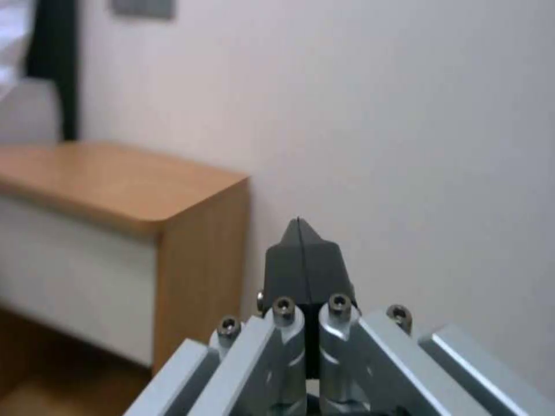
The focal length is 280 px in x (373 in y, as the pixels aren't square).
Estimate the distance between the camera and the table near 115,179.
around 45.7 cm
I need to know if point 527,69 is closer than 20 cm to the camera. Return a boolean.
false
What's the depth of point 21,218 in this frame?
around 39.3 cm
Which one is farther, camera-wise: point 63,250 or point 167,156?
point 167,156
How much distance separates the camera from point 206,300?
around 51.5 cm
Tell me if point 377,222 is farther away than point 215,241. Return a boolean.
true
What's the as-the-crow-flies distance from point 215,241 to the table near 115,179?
around 17.9 cm
